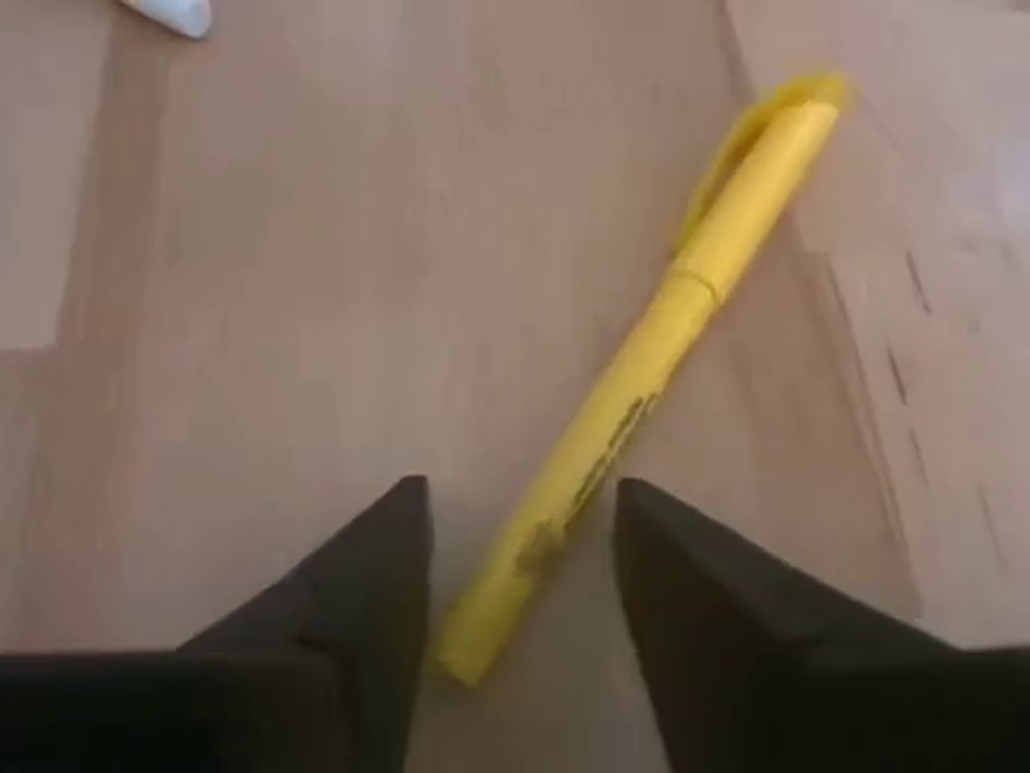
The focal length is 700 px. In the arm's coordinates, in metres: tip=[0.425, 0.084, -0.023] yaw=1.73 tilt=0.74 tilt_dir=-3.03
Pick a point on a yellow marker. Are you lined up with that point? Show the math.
Yellow marker: pixel (661, 355)
Going straight down, the gripper lands at: (528, 508)
Gap right in the image ≈ 0.018 m
Gap up in the image ≈ 0.018 m
Image right, in the arm's axes = (cos(yaw), sin(yaw)) = (cos(1.73), sin(1.73)) = (-0.159, 0.987)
Image up, in the arm's axes = (-sin(yaw), cos(yaw)) = (-0.987, -0.159)
Move = gap right * image right + gap up * image up = 0.018 * (-0.159, 0.987) + 0.018 * (-0.987, -0.159) = (-0.021, 0.015) m
Target = tip + move = (0.425, 0.084) + (-0.021, 0.015) = (0.404, 0.099) m
Distance to move = sqrt((-0.021)^2 + 0.015^2) = 0.026 m
Lined up (within 0.02 m)? 0.026 >= 0.02, so no
